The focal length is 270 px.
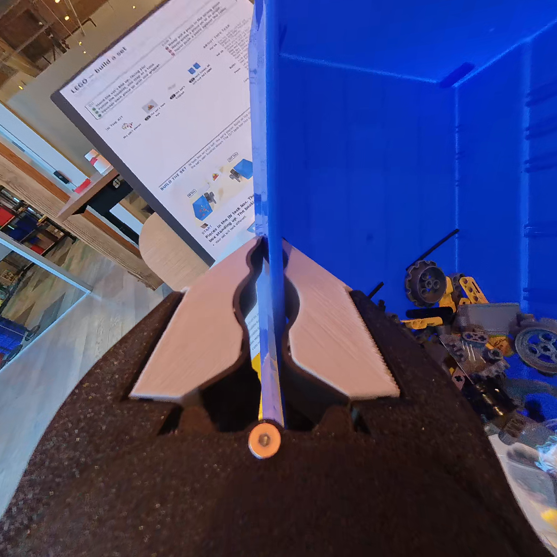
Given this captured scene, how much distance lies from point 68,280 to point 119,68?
3.943 meters

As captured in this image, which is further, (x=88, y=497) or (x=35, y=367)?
(x=35, y=367)

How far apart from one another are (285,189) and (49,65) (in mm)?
3803

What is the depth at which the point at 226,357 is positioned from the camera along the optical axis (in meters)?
0.073

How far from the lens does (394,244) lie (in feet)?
0.732

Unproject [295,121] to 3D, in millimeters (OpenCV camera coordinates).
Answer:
(13, -112, 191)

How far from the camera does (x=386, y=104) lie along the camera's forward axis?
0.209 meters

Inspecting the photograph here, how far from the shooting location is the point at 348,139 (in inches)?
8.01

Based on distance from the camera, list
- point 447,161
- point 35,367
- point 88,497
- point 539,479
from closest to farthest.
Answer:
point 88,497 < point 539,479 < point 447,161 < point 35,367

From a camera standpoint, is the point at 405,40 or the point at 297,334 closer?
the point at 297,334

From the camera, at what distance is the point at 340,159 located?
203 mm

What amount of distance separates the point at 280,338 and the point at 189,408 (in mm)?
51

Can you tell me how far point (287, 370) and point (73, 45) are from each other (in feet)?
13.955

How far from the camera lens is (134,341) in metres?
0.077

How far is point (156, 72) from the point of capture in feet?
1.194

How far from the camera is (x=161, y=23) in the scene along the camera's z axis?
370mm

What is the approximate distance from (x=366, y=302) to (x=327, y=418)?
0.043 m

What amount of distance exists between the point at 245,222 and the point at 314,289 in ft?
0.936

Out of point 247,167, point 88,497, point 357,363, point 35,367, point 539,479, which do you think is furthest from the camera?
point 35,367

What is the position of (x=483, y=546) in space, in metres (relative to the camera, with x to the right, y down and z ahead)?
(0.030, 0.039, 0.043)

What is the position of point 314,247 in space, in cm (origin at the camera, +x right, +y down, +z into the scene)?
(2.7, -2.3, 20.4)

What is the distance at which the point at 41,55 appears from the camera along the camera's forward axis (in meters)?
2.770

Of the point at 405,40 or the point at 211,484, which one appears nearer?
the point at 211,484
